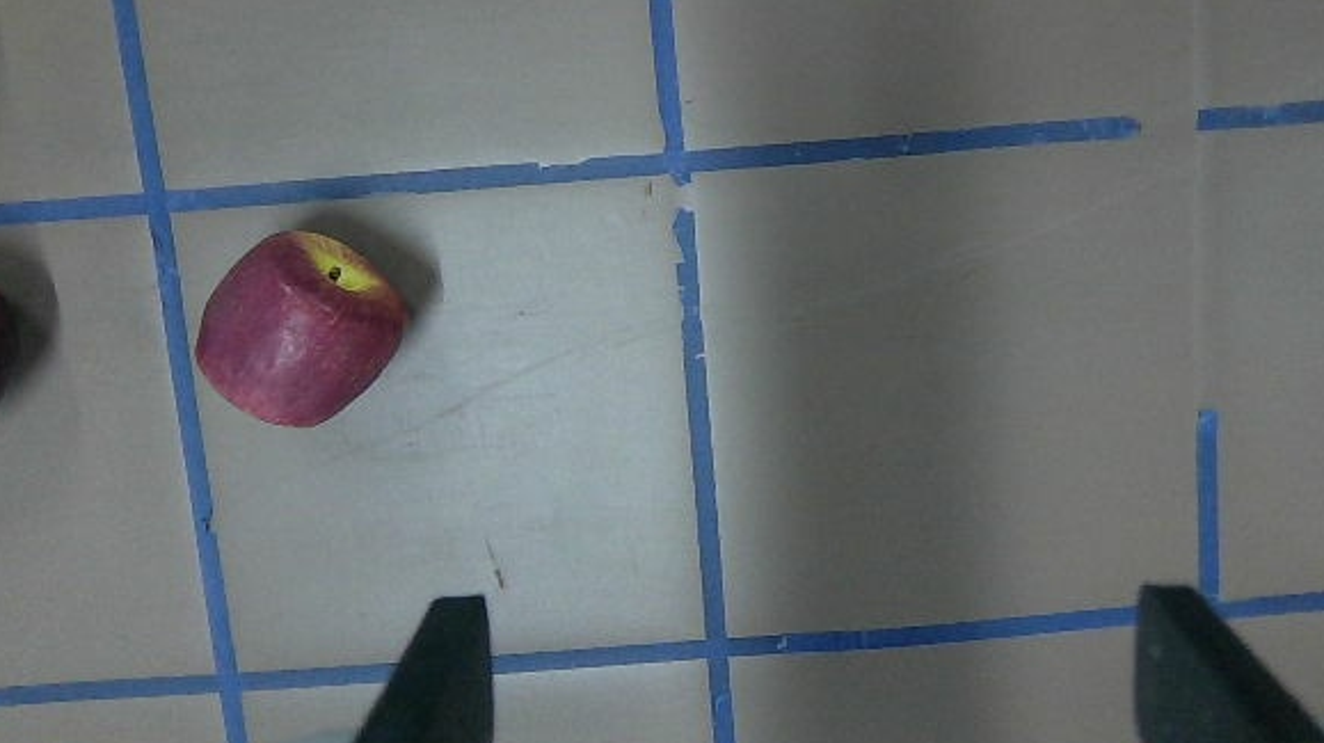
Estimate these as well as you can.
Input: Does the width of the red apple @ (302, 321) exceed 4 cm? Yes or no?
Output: Yes
